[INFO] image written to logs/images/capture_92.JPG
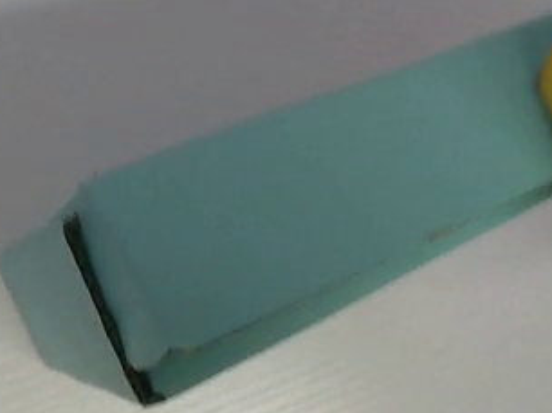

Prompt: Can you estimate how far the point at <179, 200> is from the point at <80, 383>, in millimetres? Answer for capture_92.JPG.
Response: Just about 126 mm.

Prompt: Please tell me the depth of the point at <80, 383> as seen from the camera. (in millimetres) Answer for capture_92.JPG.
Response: Approximately 228 mm.

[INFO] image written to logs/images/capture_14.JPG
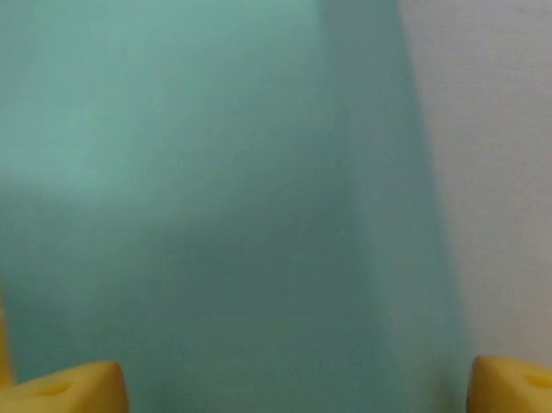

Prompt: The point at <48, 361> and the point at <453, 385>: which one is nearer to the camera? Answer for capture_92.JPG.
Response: The point at <48, 361>, by the look of it.

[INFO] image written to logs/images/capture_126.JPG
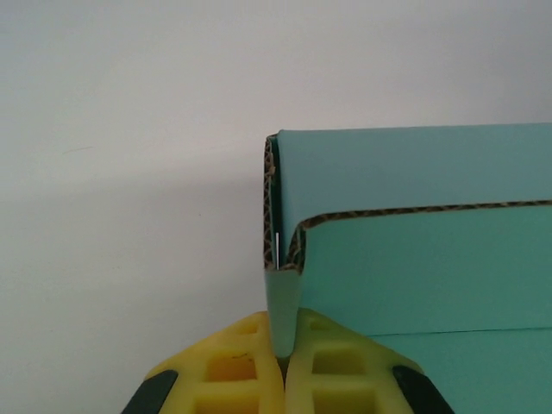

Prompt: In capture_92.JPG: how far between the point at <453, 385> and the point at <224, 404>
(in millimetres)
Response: It's about 109 mm.

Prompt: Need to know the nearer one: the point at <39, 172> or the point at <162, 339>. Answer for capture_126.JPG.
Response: The point at <162, 339> sits closer.

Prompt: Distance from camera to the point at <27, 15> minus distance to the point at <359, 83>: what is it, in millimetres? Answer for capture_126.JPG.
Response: About 51 mm further away.

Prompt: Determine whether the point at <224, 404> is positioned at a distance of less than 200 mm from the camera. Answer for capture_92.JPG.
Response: no

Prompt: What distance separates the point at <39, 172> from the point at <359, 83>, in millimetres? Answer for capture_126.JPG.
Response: My estimate is 234 mm.

